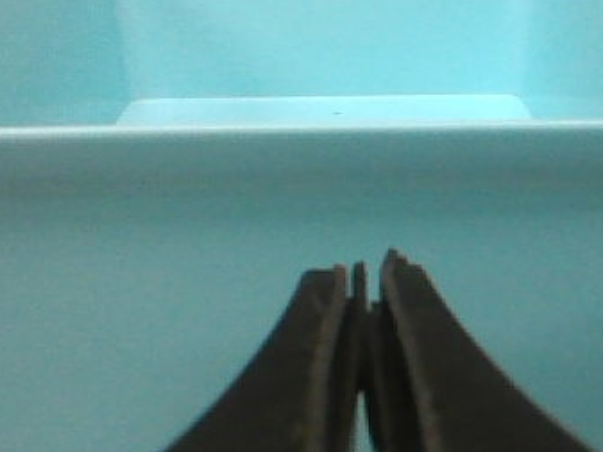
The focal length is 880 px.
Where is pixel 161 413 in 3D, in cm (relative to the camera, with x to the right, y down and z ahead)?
(-3.2, 4.2, 21.1)

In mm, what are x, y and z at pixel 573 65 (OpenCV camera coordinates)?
(120, -70, 376)

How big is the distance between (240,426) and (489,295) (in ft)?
0.395

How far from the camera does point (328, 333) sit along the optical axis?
101 millimetres

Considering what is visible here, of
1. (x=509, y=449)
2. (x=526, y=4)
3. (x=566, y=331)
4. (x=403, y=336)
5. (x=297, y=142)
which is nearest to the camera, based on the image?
(x=509, y=449)

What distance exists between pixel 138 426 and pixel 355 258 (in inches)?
2.64

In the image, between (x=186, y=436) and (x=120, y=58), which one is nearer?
(x=186, y=436)

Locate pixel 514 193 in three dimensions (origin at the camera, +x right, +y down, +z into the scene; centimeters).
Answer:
(4.4, -0.6, 17.8)

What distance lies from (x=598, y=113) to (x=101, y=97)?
0.238m

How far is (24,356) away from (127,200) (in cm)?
4.7

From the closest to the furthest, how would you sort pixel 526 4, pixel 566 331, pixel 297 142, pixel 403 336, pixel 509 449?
pixel 509 449 < pixel 403 336 < pixel 297 142 < pixel 566 331 < pixel 526 4

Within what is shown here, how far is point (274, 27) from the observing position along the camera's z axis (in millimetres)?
470

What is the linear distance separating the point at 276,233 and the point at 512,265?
0.051 metres

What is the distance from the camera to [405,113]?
46.1cm

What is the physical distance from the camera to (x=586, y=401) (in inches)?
8.17

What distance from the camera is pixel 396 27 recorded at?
46.8 cm

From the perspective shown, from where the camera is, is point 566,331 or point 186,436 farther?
point 566,331

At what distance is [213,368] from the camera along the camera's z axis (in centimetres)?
20.4

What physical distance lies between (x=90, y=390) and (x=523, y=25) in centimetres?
33.2

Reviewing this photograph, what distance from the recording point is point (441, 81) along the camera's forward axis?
0.480m

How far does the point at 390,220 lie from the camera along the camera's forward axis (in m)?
0.183

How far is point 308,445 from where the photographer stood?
77 millimetres

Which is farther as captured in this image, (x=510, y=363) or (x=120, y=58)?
(x=120, y=58)
